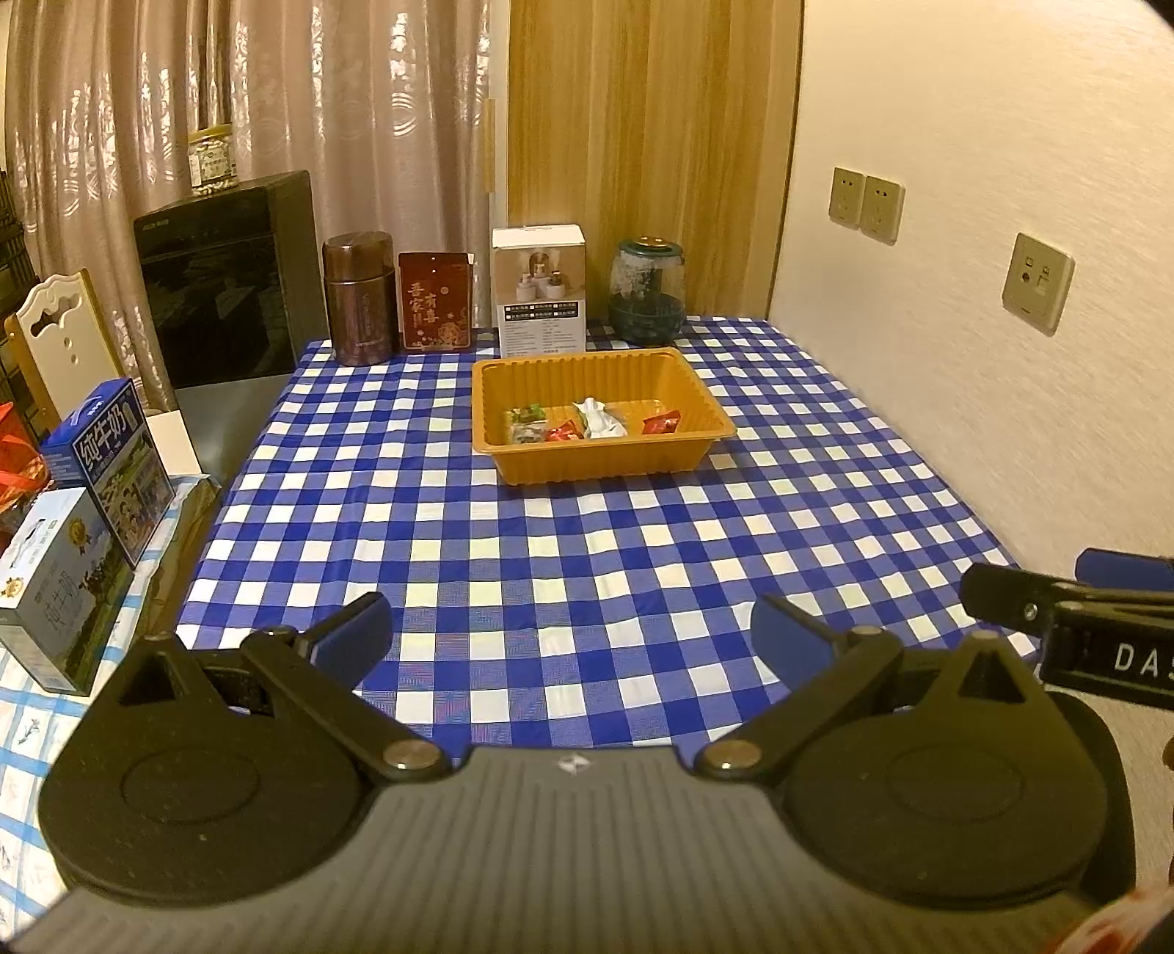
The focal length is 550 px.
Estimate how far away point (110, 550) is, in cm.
68.7
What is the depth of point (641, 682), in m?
0.388
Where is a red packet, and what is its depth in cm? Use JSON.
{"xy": [434, 279], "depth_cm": 77.1}
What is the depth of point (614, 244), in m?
0.892
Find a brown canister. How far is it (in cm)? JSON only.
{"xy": [356, 260], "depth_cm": 72.2}
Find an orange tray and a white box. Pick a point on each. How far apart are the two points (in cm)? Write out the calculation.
Orange tray: pixel (637, 385), depth ≈ 72.7 cm
White box: pixel (540, 263), depth ≈ 75.3 cm
Offset across the image ≈ 22.8 cm
Depth offset = 75.3 − 72.7 = 2.6 cm
Distance = √(offset across the image² + depth offset²) = √(22.8² + 2.6²) = 22.9 cm
